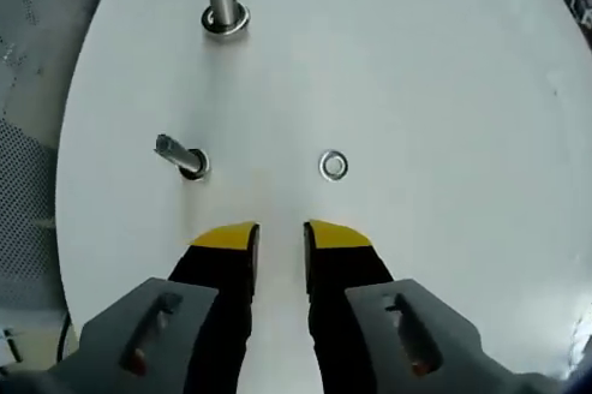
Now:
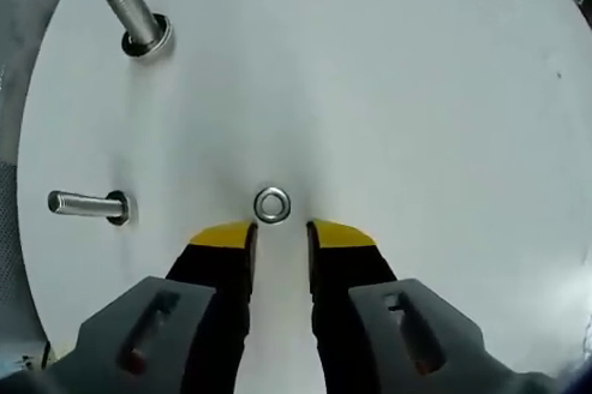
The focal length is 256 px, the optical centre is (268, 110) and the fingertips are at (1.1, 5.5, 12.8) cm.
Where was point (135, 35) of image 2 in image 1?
[219, 16]
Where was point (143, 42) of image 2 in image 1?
[224, 23]
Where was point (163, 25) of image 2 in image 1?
[242, 11]
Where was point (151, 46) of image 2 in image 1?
[231, 27]
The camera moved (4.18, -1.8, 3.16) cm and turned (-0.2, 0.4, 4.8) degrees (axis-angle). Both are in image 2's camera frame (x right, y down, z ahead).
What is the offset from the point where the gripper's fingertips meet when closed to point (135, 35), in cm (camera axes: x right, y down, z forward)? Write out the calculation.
Match in image 1: (219, 16)
Lens distortion: too large to triangulate
Depth by eye ≈ 14.3 cm
Right of the camera ≈ -8.5 cm
Down from the camera ≈ -4.8 cm
From the fingertips = (right, down, depth) − fingertips = (-8.5, -4.8, 14.3) − (1.1, 5.5, 12.8) = (-9.6, -10.3, 1.5) cm
Would closing now pinch that exact spot? no
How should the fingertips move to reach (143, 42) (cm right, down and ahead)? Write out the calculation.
Match in image 1: (224, 23)
Lens distortion: too large to triangulate
Depth by eye ≈ 14.9 cm
Right of the camera ≈ -8.2 cm
Down from the camera ≈ -4.4 cm
From the fingertips = (right, down, depth) − fingertips = (-8.2, -4.4, 14.9) − (1.1, 5.5, 12.8) = (-9.3, -9.9, 2.1) cm
Would closing now pinch that exact spot? no
